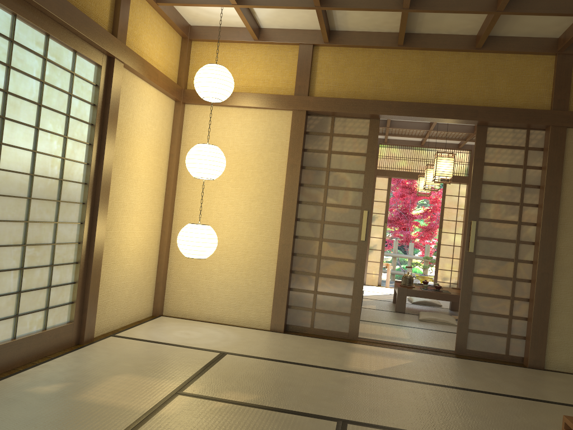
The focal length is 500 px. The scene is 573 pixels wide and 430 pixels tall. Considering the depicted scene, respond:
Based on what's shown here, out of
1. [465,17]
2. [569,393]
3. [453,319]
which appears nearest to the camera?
[569,393]

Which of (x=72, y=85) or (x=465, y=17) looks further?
(x=465, y=17)

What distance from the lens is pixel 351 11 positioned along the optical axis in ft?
14.6

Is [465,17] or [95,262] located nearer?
[95,262]

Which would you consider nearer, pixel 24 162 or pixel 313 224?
pixel 24 162

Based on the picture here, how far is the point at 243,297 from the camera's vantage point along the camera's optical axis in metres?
5.06

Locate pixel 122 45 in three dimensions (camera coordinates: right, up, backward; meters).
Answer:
(-1.29, 1.33, -3.91)

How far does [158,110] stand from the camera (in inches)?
188

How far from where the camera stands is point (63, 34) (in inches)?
129

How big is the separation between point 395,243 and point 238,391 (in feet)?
33.0

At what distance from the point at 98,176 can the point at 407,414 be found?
2788 mm

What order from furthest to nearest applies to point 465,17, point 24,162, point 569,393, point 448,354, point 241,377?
point 448,354 → point 465,17 → point 569,393 → point 241,377 → point 24,162

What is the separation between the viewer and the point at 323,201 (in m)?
5.08

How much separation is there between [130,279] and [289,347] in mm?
1581

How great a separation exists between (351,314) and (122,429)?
295 cm

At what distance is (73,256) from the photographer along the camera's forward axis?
3.68m

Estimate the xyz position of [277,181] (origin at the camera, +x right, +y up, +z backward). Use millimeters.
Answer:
(-94, 338, -5039)

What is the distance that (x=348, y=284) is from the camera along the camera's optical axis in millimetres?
5014

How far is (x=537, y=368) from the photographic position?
4520 millimetres

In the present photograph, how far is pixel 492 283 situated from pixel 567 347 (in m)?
0.84

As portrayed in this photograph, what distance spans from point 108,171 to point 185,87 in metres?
1.65

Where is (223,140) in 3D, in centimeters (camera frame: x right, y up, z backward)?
(-65, 77, -515)

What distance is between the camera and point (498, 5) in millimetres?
3821
